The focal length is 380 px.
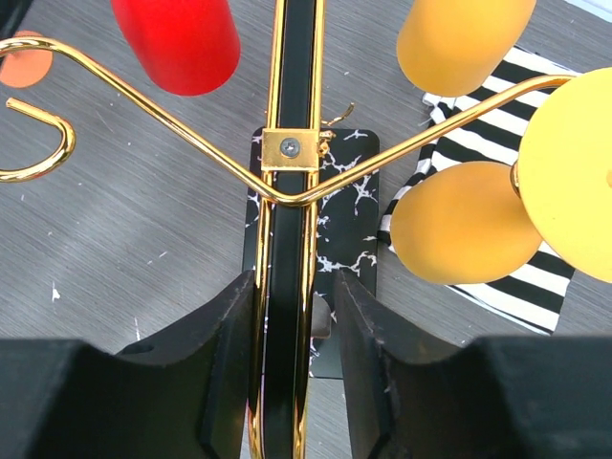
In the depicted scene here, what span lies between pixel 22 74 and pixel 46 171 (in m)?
0.442

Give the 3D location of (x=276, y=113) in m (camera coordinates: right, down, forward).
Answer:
(-0.009, -0.044, 0.138)

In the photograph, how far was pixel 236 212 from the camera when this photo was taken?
0.421 m

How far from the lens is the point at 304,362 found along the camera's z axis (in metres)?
0.129

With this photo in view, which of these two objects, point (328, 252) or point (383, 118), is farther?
point (383, 118)

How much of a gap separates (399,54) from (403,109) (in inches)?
5.14

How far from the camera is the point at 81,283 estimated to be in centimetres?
41.7

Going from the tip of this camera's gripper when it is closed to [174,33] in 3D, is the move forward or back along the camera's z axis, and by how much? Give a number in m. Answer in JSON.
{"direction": "forward", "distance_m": 0.095}

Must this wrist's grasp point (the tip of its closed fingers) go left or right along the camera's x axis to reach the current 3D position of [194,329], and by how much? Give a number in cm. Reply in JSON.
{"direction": "left", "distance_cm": 2.2}

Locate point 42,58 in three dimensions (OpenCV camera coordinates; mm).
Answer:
(-316, -214, 455)

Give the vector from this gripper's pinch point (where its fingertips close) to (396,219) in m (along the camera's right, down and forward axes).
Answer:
(0.072, -0.028, 0.125)

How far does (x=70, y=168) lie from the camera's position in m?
0.436

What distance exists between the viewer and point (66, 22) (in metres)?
0.463

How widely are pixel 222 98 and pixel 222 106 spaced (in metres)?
0.011

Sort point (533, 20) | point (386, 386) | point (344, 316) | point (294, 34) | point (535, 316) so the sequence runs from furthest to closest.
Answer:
point (533, 20) > point (535, 316) > point (294, 34) > point (344, 316) > point (386, 386)

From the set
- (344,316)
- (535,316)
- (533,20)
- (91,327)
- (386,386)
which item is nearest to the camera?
(386,386)

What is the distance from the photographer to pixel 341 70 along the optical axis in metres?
0.440

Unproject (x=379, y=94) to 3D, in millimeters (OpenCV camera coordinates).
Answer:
(91, -162, 434)

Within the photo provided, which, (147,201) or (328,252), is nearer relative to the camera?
(328,252)

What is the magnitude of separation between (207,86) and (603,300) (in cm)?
44.5

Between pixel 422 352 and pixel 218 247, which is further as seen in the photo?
pixel 218 247

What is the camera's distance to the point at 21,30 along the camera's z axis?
0.463 metres

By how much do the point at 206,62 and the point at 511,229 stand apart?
0.231 metres

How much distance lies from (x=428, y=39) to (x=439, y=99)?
16.3 cm

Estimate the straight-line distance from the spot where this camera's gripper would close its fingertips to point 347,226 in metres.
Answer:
0.252

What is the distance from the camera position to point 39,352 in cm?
3.4

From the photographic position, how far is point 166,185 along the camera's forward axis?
0.429m
